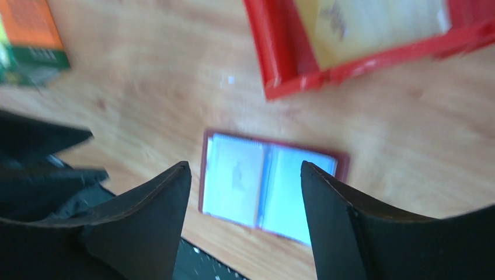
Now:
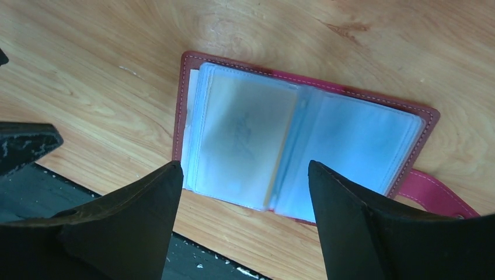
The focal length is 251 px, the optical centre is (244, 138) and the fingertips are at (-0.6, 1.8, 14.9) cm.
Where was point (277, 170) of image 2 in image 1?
[259, 198]
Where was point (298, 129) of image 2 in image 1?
[268, 171]
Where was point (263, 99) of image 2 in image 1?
[246, 153]
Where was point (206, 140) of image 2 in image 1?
[217, 179]
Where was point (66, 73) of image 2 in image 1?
[144, 143]
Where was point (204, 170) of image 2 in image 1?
[217, 199]
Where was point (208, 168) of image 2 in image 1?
[219, 197]
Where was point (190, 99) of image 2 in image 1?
[208, 155]
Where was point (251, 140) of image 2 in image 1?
[242, 178]
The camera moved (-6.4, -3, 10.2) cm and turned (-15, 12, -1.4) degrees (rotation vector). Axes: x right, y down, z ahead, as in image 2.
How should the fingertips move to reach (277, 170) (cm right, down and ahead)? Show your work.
Match in image 1: (259, 198)
Lens distortion: small
Without the rotation = (259, 198) rotated by (15, -12, 1.4) degrees = (205, 131)
Disparity in x = 205 - 277 = -72 px
Pixels from centre = 205 - 244 = -39 px
Depth = (focal length * move right - pixels from centre * move ahead) / disparity = (251 * (-6.4) - (-39) * 10.2) / (-72) = (-1606.4 - (-397.8)) / (-72) = -1208.6 / (-72) = 16.8 cm
Right of the camera = (x - centre x) * depth / focal length = (277 - 244) * 16.8 / 251 = 2.2 cm
Down from the camera = (y - centre y) * depth / focal length = (170 - 138) * 16.8 / 251 = 2.1 cm
From the fingertips = (right, down, depth) - fingertips = (2.2, 2.1, 16.8) - (-0.6, 1.8, 14.9) = (2.8, 0.3, 1.9) cm
Between the fingers? maybe
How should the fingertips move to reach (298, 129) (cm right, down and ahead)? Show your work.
Match in image 1: (268, 171)
Lens distortion: small
Without the rotation = (268, 171) rotated by (15, -12, 1.4) degrees = (215, 105)
Disparity in x = 215 - 298 = -83 px
Pixels from centre = 215 - 244 = -29 px
Depth = (focal length * move right - pixels from centre * move ahead) / disparity = (251 * (-6.4) - (-29) * 10.2) / (-83) = (-1606.4 - (-295.8)) / (-83) = -1310.6 / (-83) = 15.8 cm
Right of the camera = (x - centre x) * depth / focal length = (298 - 244) * 15.8 / 251 = 3.4 cm
Down from the camera = (y - centre y) * depth / focal length = (129 - 138) * 15.8 / 251 = -0.6 cm
From the fingertips = (right, down, depth) - fingertips = (3.4, -0.6, 15.8) - (-0.6, 1.8, 14.9) = (4.0, -2.4, 0.9) cm
Between the fingers? no
